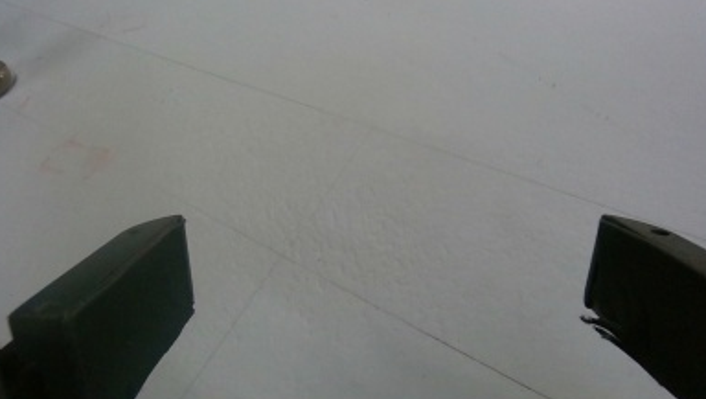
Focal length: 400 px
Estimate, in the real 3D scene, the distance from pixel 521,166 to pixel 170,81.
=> 247 mm
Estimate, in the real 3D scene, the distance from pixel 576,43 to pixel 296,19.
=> 197 mm
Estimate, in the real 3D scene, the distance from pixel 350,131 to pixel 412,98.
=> 45 mm
